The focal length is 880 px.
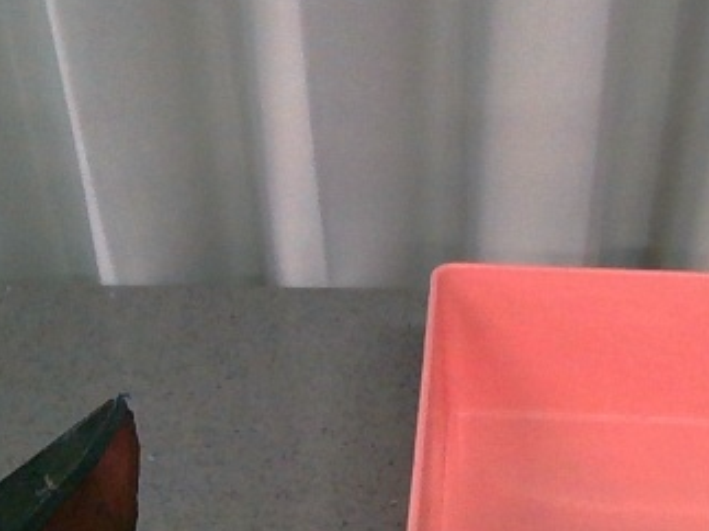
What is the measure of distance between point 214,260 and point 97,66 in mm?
191

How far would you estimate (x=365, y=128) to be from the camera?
62.3cm

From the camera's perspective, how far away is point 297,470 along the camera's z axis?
520mm

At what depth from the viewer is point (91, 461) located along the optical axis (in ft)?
0.290

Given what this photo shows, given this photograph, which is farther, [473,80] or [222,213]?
[222,213]

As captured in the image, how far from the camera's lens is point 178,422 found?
56.2 centimetres

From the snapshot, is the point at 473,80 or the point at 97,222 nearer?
the point at 473,80

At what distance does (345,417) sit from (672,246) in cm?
30.1

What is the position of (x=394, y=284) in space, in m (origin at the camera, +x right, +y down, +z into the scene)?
(0.033, 0.015, 0.704)

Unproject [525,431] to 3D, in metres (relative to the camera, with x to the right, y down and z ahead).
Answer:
(0.105, 0.101, 0.532)

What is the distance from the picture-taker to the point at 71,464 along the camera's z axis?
87 mm

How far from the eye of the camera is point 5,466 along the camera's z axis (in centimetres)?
53.9

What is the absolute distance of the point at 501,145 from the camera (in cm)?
61.7

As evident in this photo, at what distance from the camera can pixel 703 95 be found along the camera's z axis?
0.598 m

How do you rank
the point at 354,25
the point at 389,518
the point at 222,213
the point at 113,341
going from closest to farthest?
the point at 389,518 → the point at 354,25 → the point at 113,341 → the point at 222,213

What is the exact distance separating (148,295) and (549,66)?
351 mm

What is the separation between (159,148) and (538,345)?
1.051 feet

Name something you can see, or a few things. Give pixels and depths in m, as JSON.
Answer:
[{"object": "bin", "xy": [659, 525], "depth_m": 0.466}]
